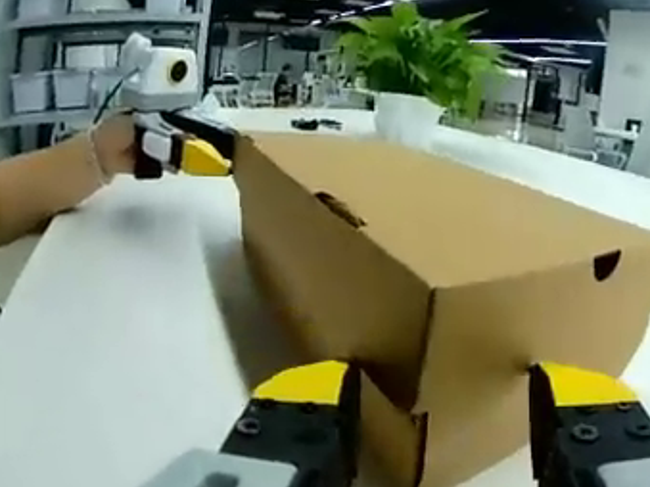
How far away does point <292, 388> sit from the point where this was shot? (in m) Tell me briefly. About 0.099 m.
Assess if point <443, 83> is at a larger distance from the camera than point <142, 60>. yes
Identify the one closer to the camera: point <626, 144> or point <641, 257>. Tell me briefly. point <641, 257>
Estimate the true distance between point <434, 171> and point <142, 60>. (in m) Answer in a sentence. I get 0.308 m.
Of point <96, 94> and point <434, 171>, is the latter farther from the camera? no
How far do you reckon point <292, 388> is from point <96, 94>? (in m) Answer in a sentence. I'd say 2.530 m.
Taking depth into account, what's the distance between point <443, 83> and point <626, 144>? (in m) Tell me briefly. Approximately 2.969 m.
